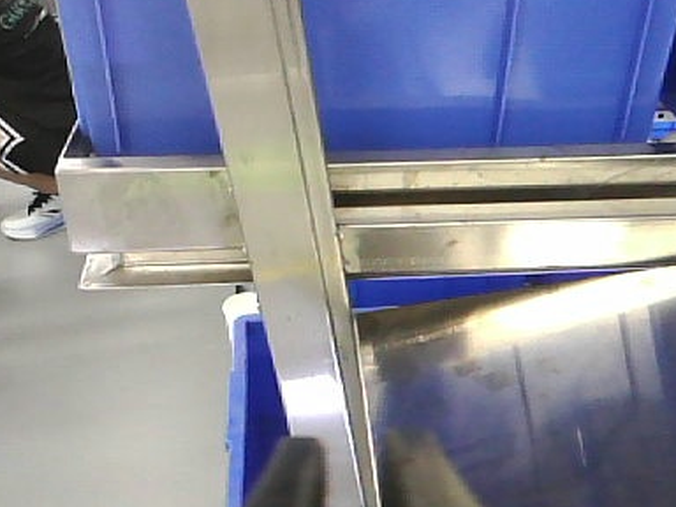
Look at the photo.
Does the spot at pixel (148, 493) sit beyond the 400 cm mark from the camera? No
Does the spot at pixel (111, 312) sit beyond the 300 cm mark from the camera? No
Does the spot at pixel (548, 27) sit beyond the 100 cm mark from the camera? No
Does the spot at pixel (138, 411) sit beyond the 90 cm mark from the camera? Yes
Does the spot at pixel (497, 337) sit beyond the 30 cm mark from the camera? Yes
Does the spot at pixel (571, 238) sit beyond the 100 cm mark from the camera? No
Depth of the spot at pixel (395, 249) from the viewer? 62.2 cm from the camera.
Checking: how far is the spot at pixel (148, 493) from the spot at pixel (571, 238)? Somewhere around 116.8 cm.
